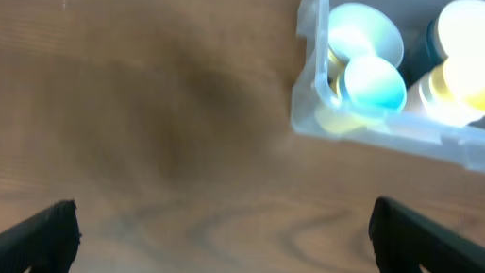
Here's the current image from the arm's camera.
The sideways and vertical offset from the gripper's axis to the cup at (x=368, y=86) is 17.7 cm right and 6.5 cm down.
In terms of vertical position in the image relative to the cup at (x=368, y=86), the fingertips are further down.
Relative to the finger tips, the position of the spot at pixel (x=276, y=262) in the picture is lower.
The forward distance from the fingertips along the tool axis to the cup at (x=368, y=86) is 26.3 cm.
